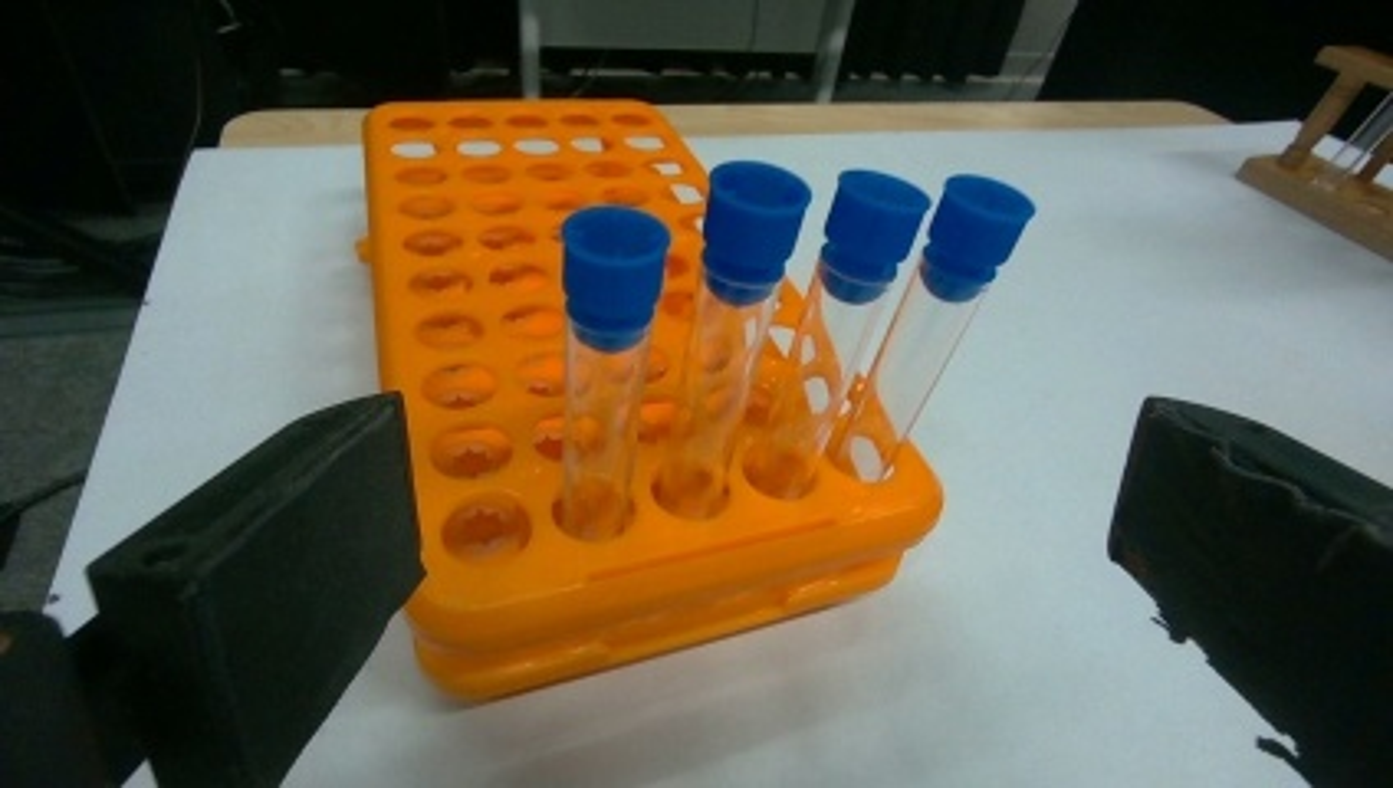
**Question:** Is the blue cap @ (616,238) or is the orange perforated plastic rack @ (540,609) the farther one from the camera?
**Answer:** the orange perforated plastic rack

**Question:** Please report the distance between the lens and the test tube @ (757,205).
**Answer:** about 11.3 centimetres

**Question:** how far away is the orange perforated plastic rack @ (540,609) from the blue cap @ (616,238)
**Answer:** about 7.4 centimetres

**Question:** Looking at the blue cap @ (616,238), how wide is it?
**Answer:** about 1.5 centimetres

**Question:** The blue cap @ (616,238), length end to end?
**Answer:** about 2.2 centimetres

